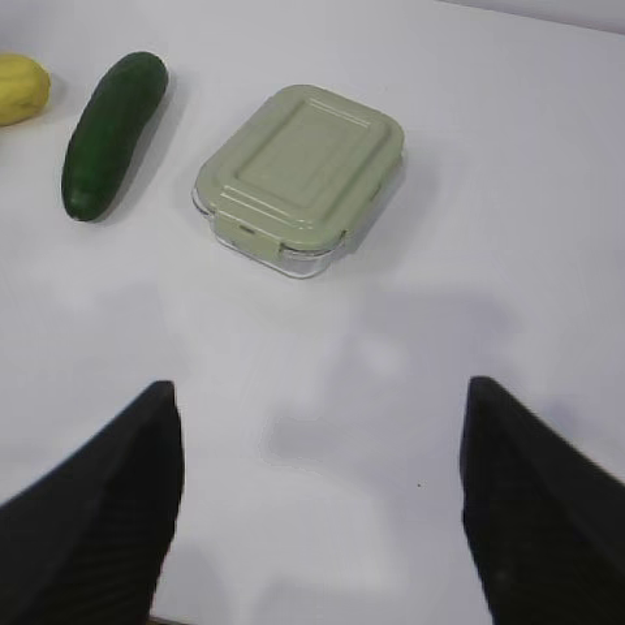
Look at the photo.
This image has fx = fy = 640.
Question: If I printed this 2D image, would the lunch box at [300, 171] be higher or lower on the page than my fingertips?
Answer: higher

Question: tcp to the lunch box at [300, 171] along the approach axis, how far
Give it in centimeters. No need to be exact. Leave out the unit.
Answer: 30

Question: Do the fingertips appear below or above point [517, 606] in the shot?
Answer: above

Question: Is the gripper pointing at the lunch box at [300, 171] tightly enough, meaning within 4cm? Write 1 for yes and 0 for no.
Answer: 1

